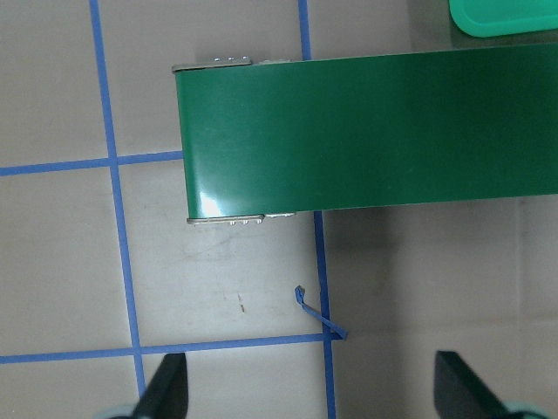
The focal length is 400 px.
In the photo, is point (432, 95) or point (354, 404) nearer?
point (432, 95)

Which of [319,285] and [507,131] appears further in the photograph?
[319,285]

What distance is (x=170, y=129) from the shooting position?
1.585ft

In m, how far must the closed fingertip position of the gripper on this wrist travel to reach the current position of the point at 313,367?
0.380

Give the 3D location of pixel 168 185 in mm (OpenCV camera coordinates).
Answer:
(-139, -28, 490)

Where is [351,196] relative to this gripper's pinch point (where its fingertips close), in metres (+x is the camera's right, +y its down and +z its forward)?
(0.059, -0.071, 0.255)

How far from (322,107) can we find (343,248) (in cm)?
17.7

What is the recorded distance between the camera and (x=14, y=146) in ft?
1.598

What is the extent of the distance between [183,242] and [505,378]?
0.441 meters

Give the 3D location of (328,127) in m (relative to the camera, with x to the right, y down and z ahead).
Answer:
(0.046, -0.082, 0.408)

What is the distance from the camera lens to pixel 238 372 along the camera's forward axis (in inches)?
20.20

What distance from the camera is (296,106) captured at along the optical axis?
406 millimetres

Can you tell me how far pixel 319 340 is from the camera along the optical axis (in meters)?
0.506

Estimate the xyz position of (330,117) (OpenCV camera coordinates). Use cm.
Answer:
(4.8, -9.2, 40.7)

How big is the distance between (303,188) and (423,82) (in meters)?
0.159

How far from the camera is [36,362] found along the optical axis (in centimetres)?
51.6

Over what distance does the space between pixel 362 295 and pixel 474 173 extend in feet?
0.640

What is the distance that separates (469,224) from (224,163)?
0.304m

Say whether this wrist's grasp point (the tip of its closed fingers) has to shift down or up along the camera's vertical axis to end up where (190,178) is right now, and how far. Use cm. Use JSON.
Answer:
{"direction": "up", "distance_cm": 9.0}

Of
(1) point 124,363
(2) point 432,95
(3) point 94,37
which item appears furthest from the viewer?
(1) point 124,363

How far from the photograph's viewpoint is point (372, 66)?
401 mm

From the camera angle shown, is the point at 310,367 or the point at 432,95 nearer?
the point at 432,95

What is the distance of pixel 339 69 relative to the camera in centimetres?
40.2

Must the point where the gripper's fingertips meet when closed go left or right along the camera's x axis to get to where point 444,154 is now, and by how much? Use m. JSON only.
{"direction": "right", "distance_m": 0.152}

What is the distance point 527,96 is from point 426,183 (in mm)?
133

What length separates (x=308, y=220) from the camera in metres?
0.491

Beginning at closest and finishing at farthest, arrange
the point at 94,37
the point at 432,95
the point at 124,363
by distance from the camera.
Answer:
1. the point at 432,95
2. the point at 94,37
3. the point at 124,363
